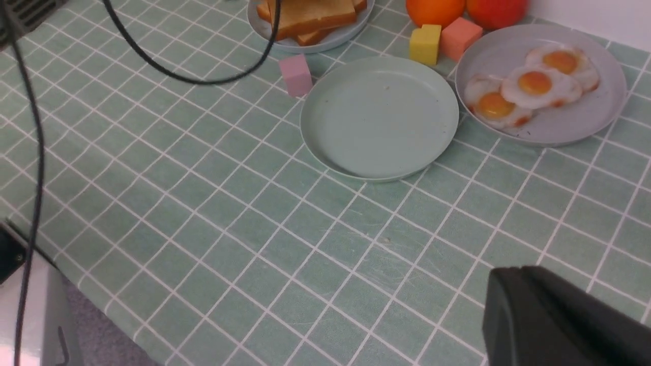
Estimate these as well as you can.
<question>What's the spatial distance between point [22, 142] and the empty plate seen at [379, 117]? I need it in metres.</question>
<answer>0.479 m</answer>
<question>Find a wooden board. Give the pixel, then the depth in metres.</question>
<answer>Not found</answer>
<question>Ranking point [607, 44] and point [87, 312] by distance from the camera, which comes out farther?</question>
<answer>Point [87, 312]</answer>
